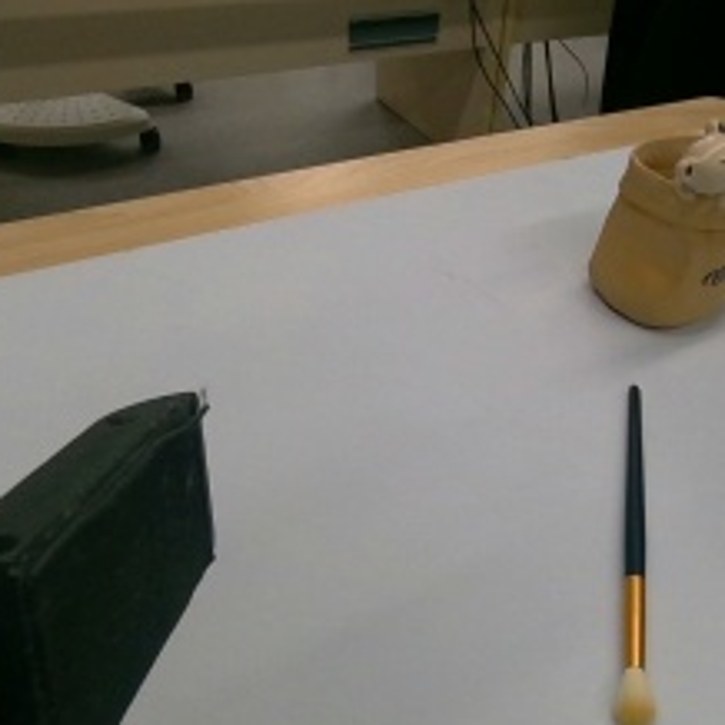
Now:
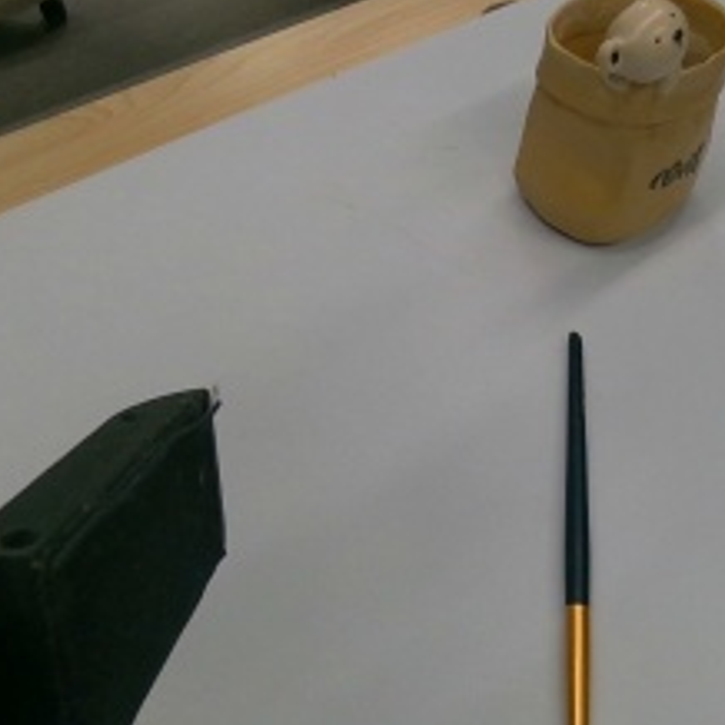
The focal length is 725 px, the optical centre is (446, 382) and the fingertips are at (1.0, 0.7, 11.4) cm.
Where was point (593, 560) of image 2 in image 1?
[649, 548]
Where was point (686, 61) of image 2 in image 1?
out of view
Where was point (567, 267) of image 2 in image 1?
[627, 341]
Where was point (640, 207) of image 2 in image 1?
[693, 299]
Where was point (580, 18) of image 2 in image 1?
[655, 153]
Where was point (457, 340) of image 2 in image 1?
[533, 380]
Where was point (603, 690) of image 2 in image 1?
[655, 642]
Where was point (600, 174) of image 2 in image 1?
[663, 267]
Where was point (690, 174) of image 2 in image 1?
out of view
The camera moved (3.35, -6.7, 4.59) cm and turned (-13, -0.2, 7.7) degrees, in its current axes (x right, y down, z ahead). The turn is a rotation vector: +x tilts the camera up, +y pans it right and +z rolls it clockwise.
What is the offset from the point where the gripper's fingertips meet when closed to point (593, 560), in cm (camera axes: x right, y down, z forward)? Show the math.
Same point in image 1: (649, 548)
Lens distortion: small
With the camera's turn undone = (649, 548) rotated by (13, 0.2, -7.7) degrees = (656, 353)
Disparity in y = 353 - 560 = -207 px
Pixels from centre = 353 - 382 = -29 px
Depth = (focal length × move down - pixels from centre × move ahead) / disparity = (725 × (-6.7) - (-29) × 4.59) / (-207) = (-4857.5 - (-133.11)) / (-207) = -4724.39 / (-207) = 22.8 cm
Right of the camera = (x - centre x) × depth / focal length = (593 - 446) × 22.8 / 725 = 4.6 cm
Down from the camera = (y - centre y) × depth / focal length = (560 - 382) × 22.8 / 725 = 5.6 cm
From the fingertips = (right, down, depth) - fingertips = (4.6, 5.6, 22.8) - (1.0, 0.7, 11.4) = (3.6, 4.9, 11.4) cm
Between the fingers? no
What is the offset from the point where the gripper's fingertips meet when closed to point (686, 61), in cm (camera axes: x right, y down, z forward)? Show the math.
Same point in image 1: out of view, so can't triangulate
Estimated depth ≈ 30.0 cm
Right of the camera = (x - centre x) × depth / focal length = (686 - 446) × 30.0 / 725 = 9.9 cm
Down from the camera = (y - centre y) × depth / focal length = (61 - 382) × 30.0 / 725 = -13.3 cm
From the fingertips = (right, down, depth) - fingertips = (9.9, -13.3, 30.0) - (1.0, 0.7, 11.4) = (8.9, -14.0, 18.6) cm
Between the fingers? no
